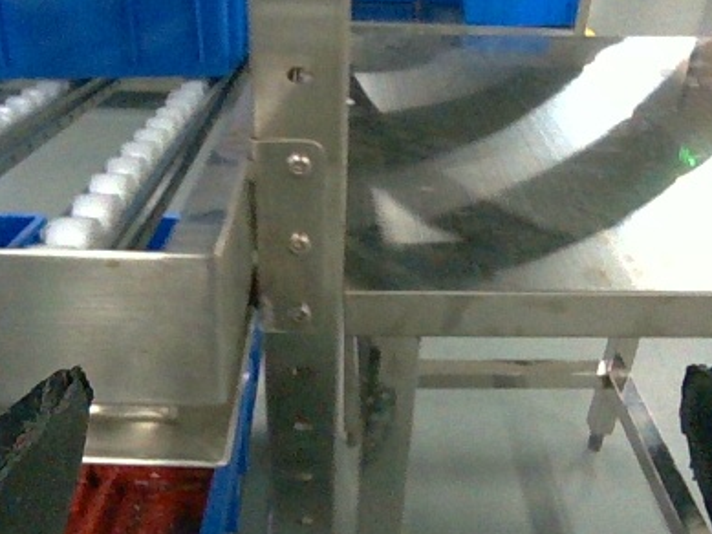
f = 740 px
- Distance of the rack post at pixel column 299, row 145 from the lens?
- ~36.6 cm.
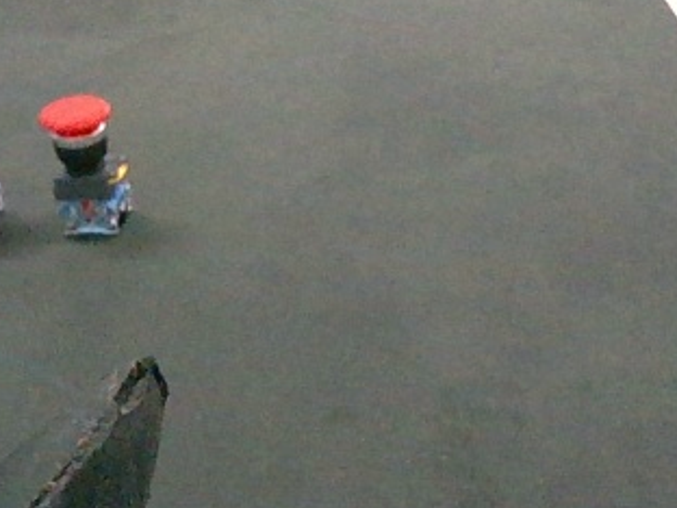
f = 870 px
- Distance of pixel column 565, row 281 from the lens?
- ~48.2 cm.
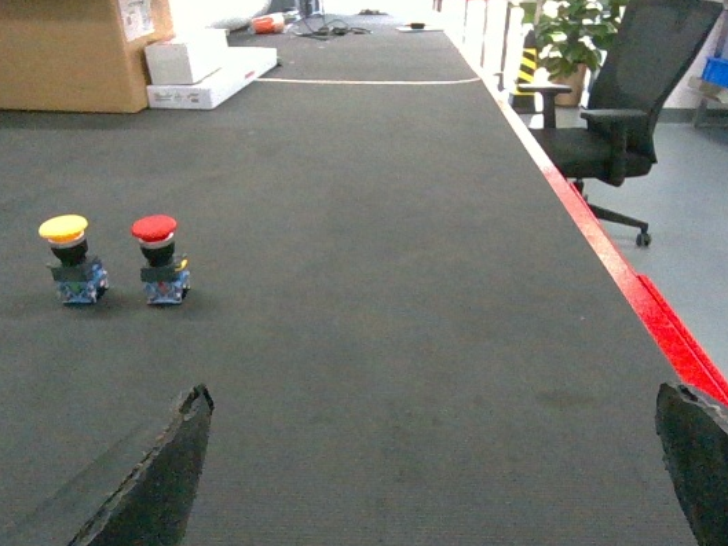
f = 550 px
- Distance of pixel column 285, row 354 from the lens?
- ~45.7 cm.
